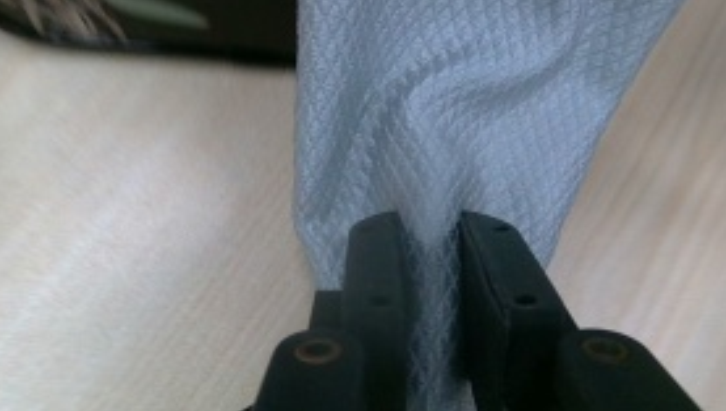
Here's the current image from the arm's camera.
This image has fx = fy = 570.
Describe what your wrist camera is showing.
Two dark gripper fingers are pinching a light blue-grey textured cloth above a pale wood-grain surface, with part of a glossy dark object at the top left.
how far away is the cloth at pixel <473, 69> from the camera in this shot
Give it in inches.
3.8 inches
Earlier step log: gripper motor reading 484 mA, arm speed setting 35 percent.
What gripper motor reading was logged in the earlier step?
The gripper motor reading was 484 mA.
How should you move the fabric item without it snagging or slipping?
Keep a firm pinch on it and lift slowly so that the loose part can hang freely.
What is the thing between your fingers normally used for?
Wiping and cleaning surfaces
